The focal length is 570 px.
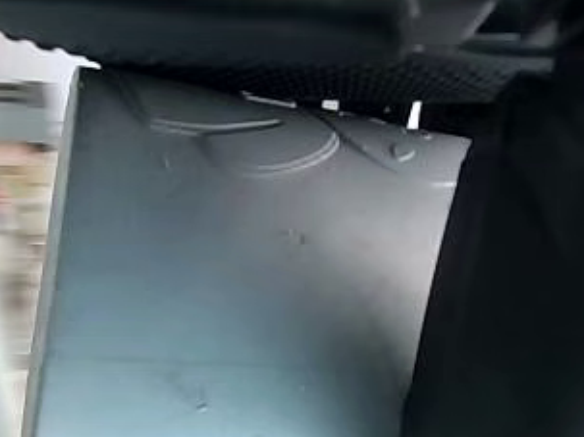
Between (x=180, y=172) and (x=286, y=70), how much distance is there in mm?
21

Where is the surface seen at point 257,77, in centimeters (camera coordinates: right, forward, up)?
(-0.4, 7.3, 1.8)

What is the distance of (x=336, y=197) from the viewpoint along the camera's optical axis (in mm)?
84

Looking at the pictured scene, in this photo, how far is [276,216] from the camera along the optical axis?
0.082 metres

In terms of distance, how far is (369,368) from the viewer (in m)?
0.086

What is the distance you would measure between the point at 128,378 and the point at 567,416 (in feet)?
0.180

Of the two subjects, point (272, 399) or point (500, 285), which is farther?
point (272, 399)

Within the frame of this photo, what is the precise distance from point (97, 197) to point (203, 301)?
0.020m

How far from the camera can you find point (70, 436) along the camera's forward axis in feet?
0.256

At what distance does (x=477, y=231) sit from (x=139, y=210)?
0.144 ft

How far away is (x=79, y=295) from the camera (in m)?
0.077

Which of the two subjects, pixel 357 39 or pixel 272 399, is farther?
pixel 272 399

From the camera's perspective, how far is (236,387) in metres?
0.082

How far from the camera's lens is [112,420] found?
79 millimetres

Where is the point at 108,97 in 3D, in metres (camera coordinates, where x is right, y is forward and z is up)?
(-0.024, 0.076, 0.016)

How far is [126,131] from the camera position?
0.077 meters

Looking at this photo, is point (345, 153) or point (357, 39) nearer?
point (357, 39)
